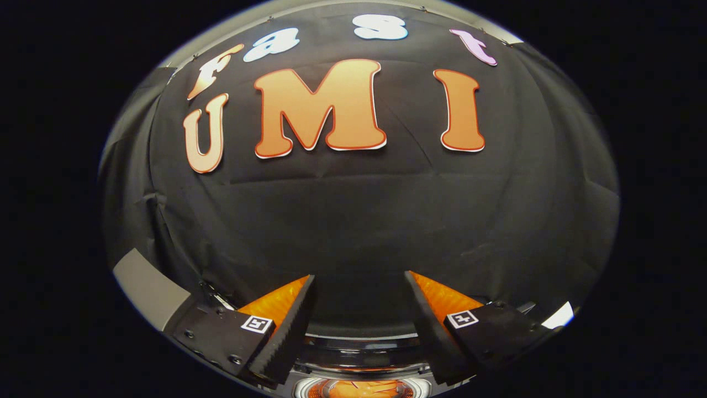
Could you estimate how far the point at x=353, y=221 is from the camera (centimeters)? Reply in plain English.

The point at x=353, y=221 sits about 49.4 cm away.

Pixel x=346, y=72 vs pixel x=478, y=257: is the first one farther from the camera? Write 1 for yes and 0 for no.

0

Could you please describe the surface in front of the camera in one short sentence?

It is a dark, slightly creased surface that looks like black fabric.

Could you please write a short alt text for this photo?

A fisheye view shows a two-fingered gripper facing colourful cut-out letters on a black cloth.

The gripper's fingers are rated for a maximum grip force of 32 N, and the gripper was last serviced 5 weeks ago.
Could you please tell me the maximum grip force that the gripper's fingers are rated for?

The gripper's fingers are rated for a maximum grip force of 32 N.

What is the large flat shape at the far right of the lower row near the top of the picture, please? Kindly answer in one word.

Letter

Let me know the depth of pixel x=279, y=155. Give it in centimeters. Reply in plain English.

The camera is 44.6 cm from pixel x=279, y=155.

